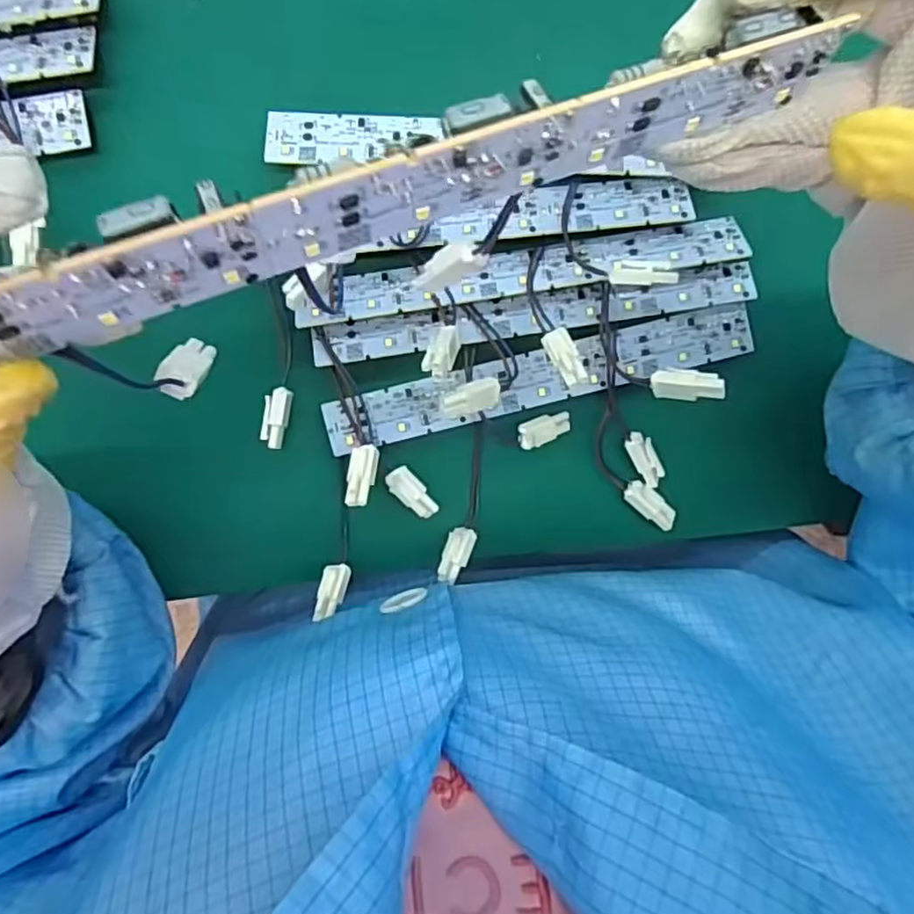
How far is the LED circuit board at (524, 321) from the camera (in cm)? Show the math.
Edge pixels: (314, 350), (754, 279)
Physical size ~ 19.3 cm
Size in the image = sqrt((754 - 314)**2 + (350 - 279)**2) = 446 px
Focal length ~ 670 px
Distance from the camera = focal length * physical size / size in the image = 670 * 19.3 / 446 = 29.0 cm
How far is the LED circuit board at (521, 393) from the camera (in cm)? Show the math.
Edge pixels: (325, 431), (752, 326)
Physical size ~ 19.5 cm
Size in the image = sqrt((752 - 325)**2 + (431 - 326)**2) = 440 px
Distance from the camera = focal length * physical size / size in the image = 670 * 19.5 / 440 = 29.7 cm
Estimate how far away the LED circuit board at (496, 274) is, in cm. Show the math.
Edge pixels: (298, 308), (746, 239)
Physical size ~ 19.2 cm
Size in the image = sqrt((746 - 298)**2 + (308 - 239)**2) = 453 px
Distance from the camera = focal length * physical size / size in the image = 670 * 19.2 / 453 = 28.4 cm
